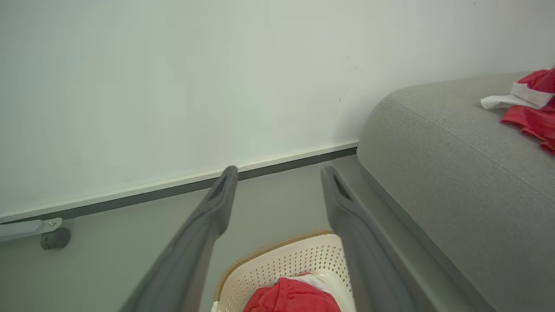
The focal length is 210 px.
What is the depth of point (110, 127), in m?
0.50
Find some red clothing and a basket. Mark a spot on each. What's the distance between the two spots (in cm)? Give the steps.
Red clothing: pixel (292, 297), depth ≈ 43.8 cm
Basket: pixel (309, 254), depth ≈ 46.6 cm
Offset across the image ≈ 9.0 cm
Depth offset = 46.6 - 43.8 = 2.8 cm
Straight-line distance = √(offset across the image² + depth offset²) = √(9.0² + 2.8²) = 9.4 cm
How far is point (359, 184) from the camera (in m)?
0.71
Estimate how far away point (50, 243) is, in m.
0.49
